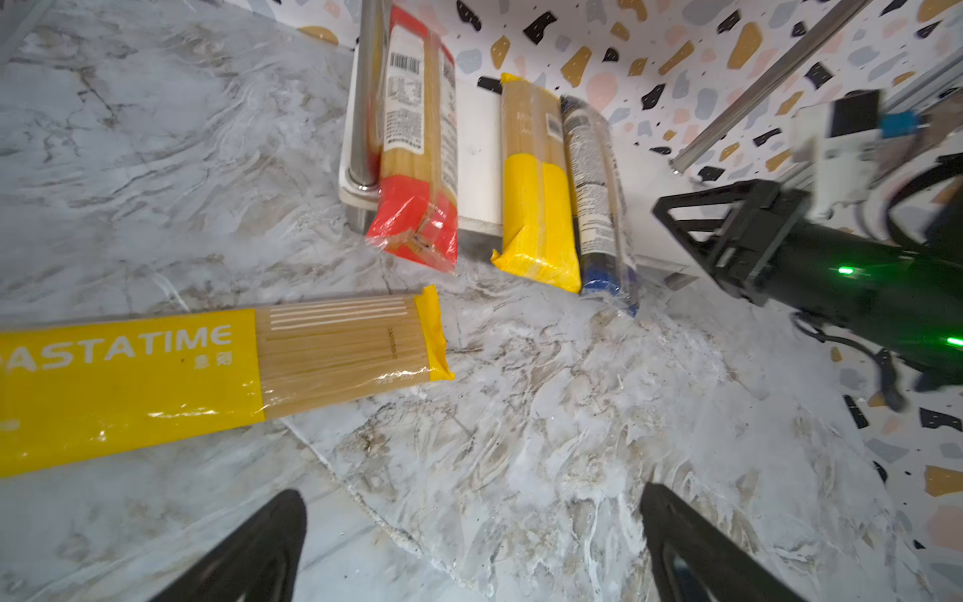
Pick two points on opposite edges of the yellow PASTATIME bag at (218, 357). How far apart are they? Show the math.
Physical span ~ 8.1 cm
Endpoints: (213, 312), (226, 429)
Apparent span = sqrt((226 - 213)**2 + (429 - 312)**2) = 118 px
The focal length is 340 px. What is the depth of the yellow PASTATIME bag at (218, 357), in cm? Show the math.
Depth = focal length * physical span / apparent span = 340 * 8.1 / 118 = 23.3 cm
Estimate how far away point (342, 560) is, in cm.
24.5
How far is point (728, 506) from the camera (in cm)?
39.3
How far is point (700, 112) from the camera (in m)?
0.60
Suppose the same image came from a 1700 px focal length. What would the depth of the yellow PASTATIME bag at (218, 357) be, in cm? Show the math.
Depth = focal length * physical span / apparent span = 1700 * 8.1 / 118 = 116.7 cm
